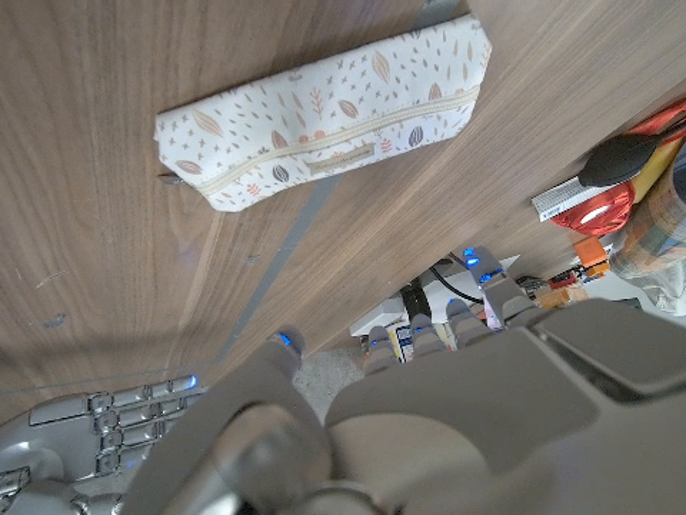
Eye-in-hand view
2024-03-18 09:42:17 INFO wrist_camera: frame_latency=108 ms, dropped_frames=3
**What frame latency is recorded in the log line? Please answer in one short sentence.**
The recorded frame latency is 108 ms.

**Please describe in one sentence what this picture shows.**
A patterned white zippered pouch lies on a wooden surface, with grey robotic hands in the foreground and assorted items off to the right.

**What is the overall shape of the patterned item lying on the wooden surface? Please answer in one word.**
Elongated

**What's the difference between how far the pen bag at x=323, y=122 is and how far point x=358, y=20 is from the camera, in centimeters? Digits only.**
2.9

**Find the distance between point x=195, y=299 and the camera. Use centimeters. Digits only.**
41.4

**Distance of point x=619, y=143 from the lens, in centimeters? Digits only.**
38.9

